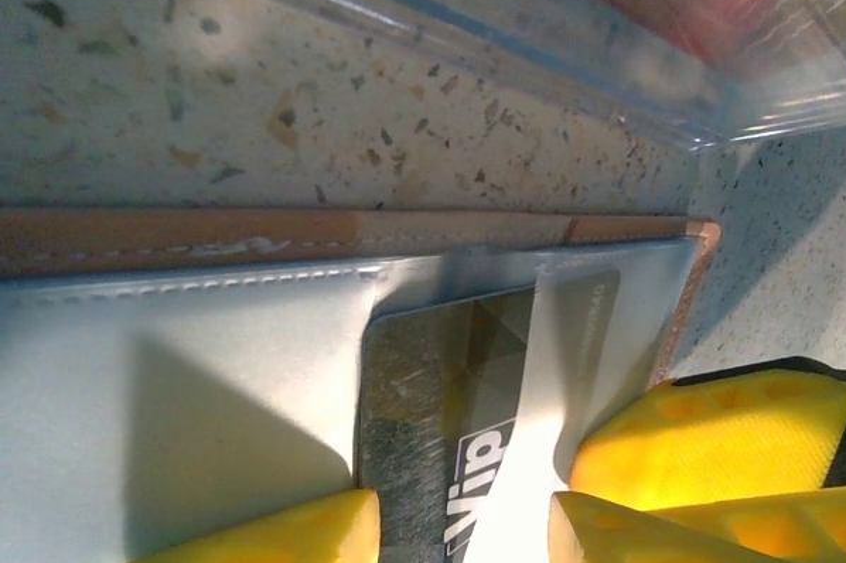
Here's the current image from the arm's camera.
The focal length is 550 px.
In this wrist-cam shot, should you move up or down to point straight at the dark silvery credit card at (x=442, y=367)?
=> As shown by the wrist cam, the gripper reaches the dark silvery credit card at (x=442, y=367) in aim by moving up.
